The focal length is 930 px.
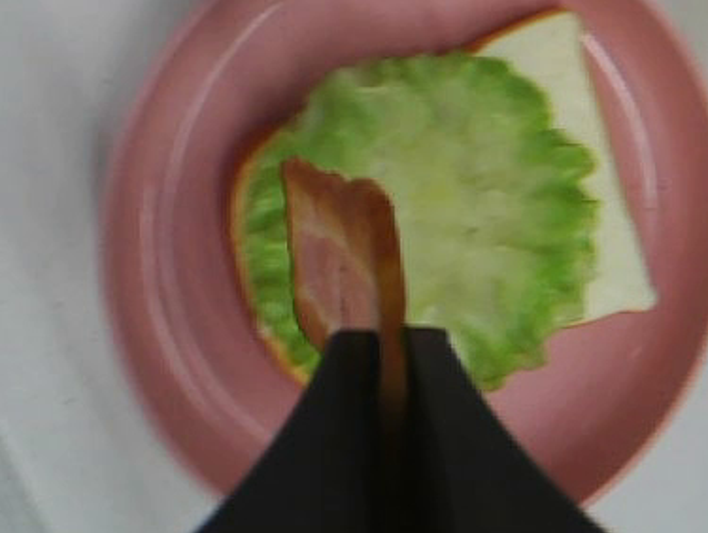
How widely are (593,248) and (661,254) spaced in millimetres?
39

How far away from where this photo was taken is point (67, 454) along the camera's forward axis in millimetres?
313

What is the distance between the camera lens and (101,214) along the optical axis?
0.305 metres

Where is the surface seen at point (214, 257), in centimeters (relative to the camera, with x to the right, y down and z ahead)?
(-4.6, -0.3, 30.8)

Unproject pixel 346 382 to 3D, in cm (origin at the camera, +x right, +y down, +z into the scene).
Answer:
(-0.1, 1.2, 10.3)

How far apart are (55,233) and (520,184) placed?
0.495ft

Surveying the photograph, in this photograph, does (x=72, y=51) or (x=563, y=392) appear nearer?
(x=72, y=51)

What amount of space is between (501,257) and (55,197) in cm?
14.5

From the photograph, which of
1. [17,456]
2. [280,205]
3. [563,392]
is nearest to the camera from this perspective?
[280,205]

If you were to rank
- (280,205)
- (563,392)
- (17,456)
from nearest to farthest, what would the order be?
(280,205) → (17,456) → (563,392)

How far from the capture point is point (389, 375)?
106 millimetres

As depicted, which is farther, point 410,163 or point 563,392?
point 563,392

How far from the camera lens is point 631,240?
31.9 centimetres

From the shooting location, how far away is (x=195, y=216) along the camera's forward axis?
1.000 ft

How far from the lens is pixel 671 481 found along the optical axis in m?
0.361

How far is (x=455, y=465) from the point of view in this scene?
8.7cm

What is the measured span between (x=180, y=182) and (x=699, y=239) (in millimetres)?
181

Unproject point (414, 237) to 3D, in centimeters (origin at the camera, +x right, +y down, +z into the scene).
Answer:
(1.9, -0.9, 29.9)

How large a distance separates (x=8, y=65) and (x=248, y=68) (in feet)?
0.245

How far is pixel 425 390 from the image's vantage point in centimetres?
10.1

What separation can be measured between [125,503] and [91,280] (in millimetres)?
73

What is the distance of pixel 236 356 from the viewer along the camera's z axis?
1.022 feet
